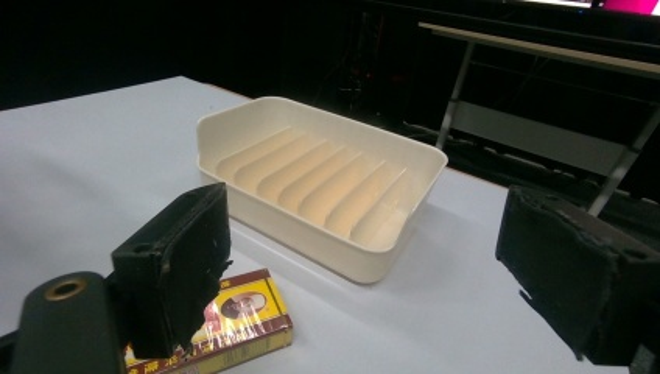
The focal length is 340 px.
> the depth at the box at (237, 317)?
That's 236 millimetres.
> Can you estimate how far the surface at (153, 314) is from the tray at (312, 226)?
I'd say 227 millimetres.
> which one is more distant the surface at (645, 234) or the surface at (341, 289)
the surface at (645, 234)
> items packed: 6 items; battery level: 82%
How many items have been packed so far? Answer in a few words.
6 items
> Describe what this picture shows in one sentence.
A cream tray with dividers and a small yellow and red packet sit on a white table, with the dark jaws of a gripper in the foreground.
> Please compare the surface at (380, 109) and the tray at (312, 226) and say which is nearer to the camera.
Looks like the tray at (312, 226).
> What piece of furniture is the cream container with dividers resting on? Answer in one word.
Table
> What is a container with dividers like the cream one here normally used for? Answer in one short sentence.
It is used to store small items and keep them sorted in separate sections.
